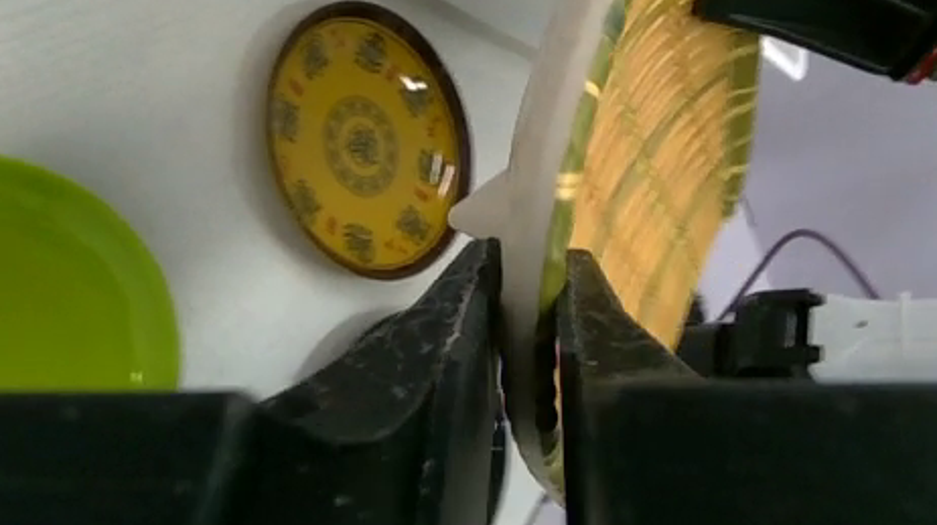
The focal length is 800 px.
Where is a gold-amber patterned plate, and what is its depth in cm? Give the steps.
Location: (370, 151)
Endpoints: (369, 5), (369, 276)
Size in the image = 276 - 5 = 271 px
Physical size ~ 14.9 cm
Depth = focal length * physical size / size in the image = 800 * 14.9 / 271 = 44.0 cm
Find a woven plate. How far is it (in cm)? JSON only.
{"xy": [631, 140], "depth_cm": 21.3}
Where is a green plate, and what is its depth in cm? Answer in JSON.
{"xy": [45, 292], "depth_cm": 28.5}
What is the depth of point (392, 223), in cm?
44.4
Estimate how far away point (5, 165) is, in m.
0.272
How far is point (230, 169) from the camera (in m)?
0.366
